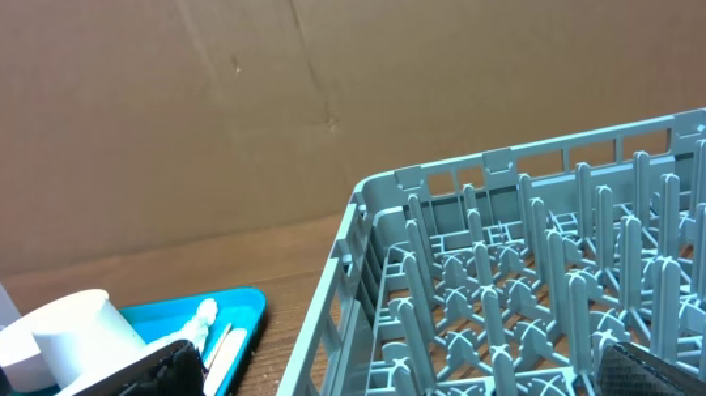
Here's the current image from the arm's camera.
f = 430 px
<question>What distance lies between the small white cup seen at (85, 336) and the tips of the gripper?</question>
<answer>About 37.6 centimetres from the small white cup seen at (85, 336).</answer>
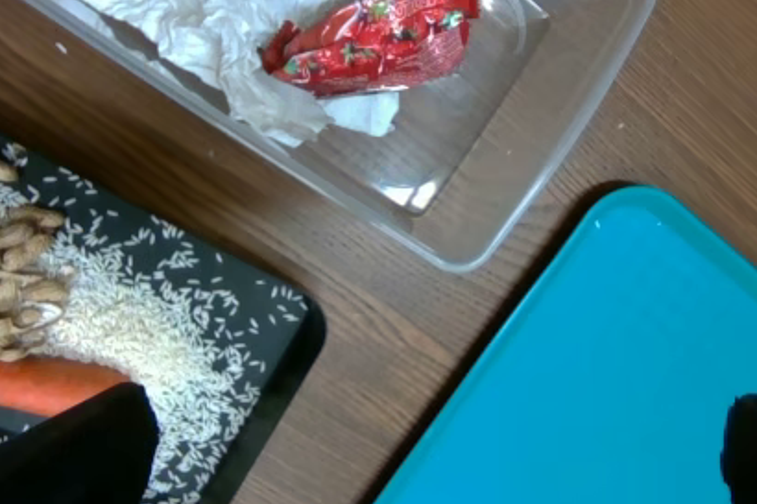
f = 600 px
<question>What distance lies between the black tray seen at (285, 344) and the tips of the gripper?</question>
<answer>About 29.4 centimetres from the black tray.</answer>
